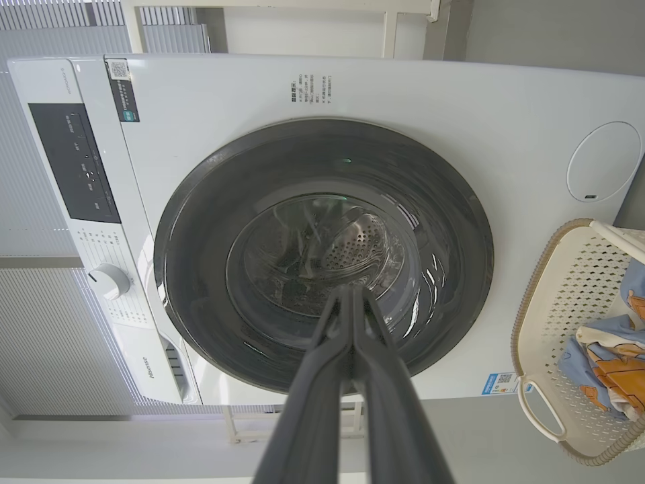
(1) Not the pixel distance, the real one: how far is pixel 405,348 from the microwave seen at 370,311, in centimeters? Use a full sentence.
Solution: I can't answer that: there isn't a microwave in the photo.
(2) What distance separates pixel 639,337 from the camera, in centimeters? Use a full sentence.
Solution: Pixel 639,337 sits 38.4 centimeters from the camera.
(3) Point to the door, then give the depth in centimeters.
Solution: 195,222, 41.9 centimeters
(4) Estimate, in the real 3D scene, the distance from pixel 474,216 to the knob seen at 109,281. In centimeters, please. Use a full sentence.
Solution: The knob seen at 109,281 lies at a distance from pixel 474,216 of about 50.6 centimeters.
